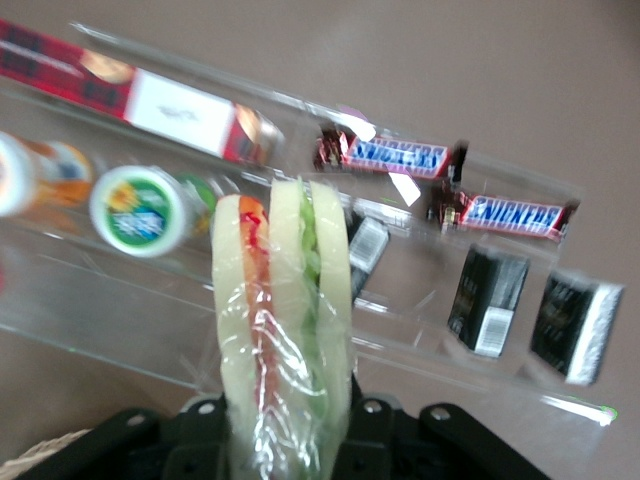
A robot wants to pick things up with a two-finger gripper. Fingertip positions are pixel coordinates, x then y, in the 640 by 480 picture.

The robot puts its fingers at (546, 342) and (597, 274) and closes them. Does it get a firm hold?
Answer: No

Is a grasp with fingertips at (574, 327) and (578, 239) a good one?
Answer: No

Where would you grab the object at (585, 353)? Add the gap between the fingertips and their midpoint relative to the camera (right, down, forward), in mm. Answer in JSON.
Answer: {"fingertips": [[545, 373], [561, 265]], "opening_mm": 89, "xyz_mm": [182, 64, 304]}

